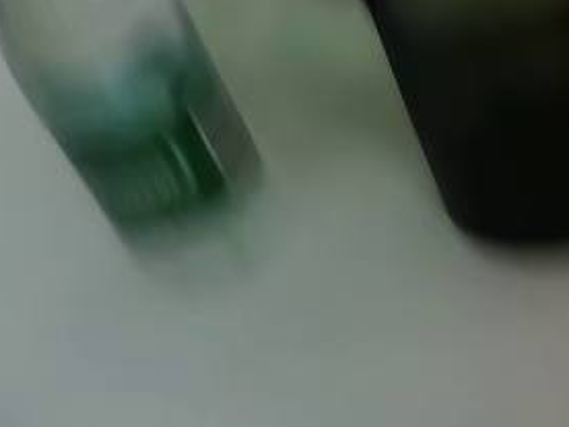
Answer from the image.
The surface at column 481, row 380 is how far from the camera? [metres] 0.363 metres
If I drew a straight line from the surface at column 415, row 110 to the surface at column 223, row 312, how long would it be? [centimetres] 9.3 centimetres
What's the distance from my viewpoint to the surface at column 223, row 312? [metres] 0.415 metres
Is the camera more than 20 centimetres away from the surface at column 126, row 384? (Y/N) Y
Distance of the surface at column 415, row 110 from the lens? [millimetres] 384 millimetres
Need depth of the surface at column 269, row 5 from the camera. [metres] 0.523 metres
